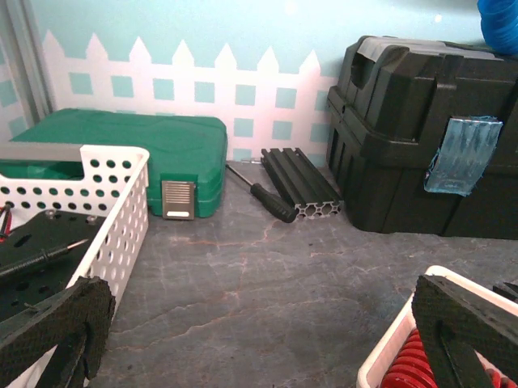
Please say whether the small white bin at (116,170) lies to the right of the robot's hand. no
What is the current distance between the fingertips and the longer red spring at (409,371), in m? 0.14 m
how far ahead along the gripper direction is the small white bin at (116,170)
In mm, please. 216 mm
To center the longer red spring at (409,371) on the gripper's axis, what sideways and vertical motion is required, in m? right: 0.08 m / down: 0.10 m
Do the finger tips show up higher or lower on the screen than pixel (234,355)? higher
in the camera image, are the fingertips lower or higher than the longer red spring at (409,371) higher
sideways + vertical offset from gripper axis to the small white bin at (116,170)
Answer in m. left: 0.15 m / down: 0.04 m
